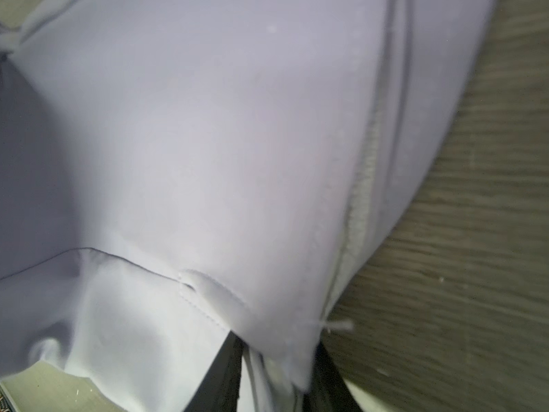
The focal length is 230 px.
(1) the depth at pixel (x=540, y=382)? Tell me briefly.
Solution: Estimated at 6.2cm.
(2) Let me know how far beyond pixel (x=345, y=399) pixel (x=339, y=336) sits along the viewing direction. Tell me briefly.
Solution: The gap is 3.0cm.
(3) Give me the range from the camera to pixel (x=159, y=57). Tell me briefly.
Solution: 8.6cm, roughly.
(4) What depth would a depth sensor at the camera report for pixel (x=121, y=199)? Tell me briefly.
Solution: 11.2cm or so.
